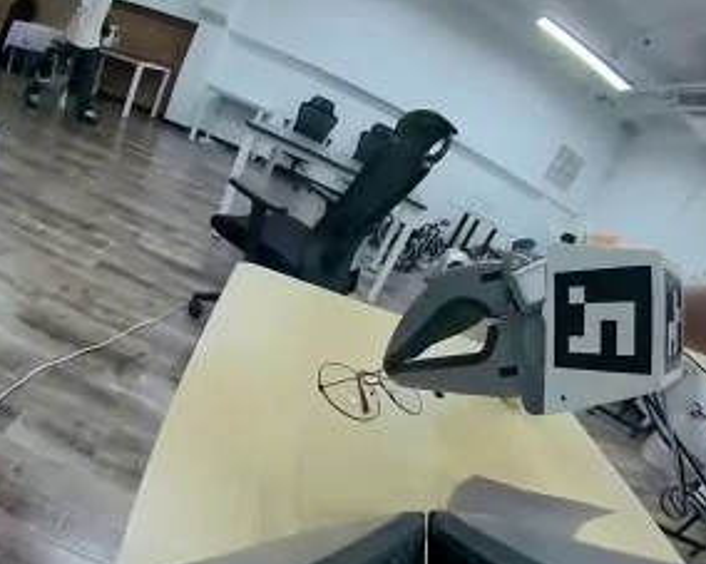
The estimated depth of the point at [192, 232] from the camera is 249 cm.
As far as I can tell, the point at [687, 224] is 335 cm from the camera.
The difference in camera distance, the point at [458, 75] minus the point at [98, 274], is 317 cm.
The point at [356, 80] sits 492 cm from the camera.
